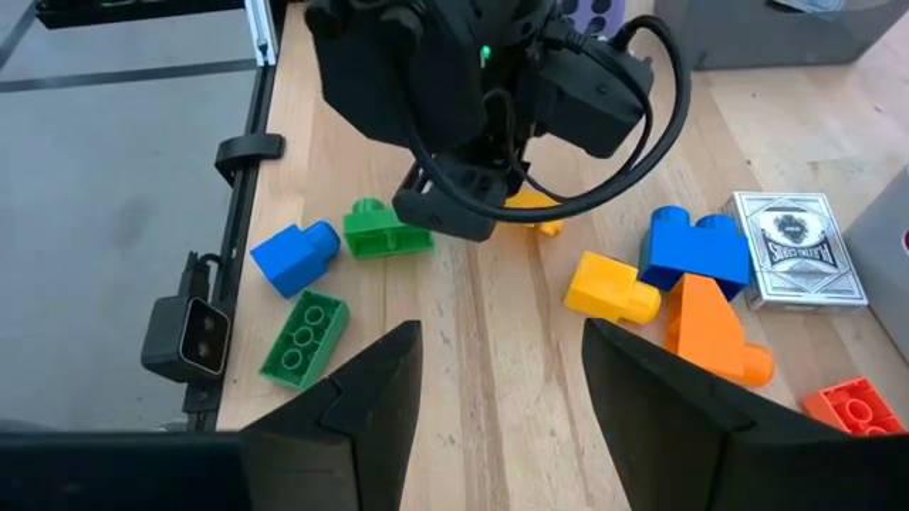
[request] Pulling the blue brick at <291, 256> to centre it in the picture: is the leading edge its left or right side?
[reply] Right
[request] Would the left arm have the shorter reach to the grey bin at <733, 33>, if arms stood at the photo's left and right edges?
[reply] No
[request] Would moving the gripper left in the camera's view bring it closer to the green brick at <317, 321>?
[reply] Yes
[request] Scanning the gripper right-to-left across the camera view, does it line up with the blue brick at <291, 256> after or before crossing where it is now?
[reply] After
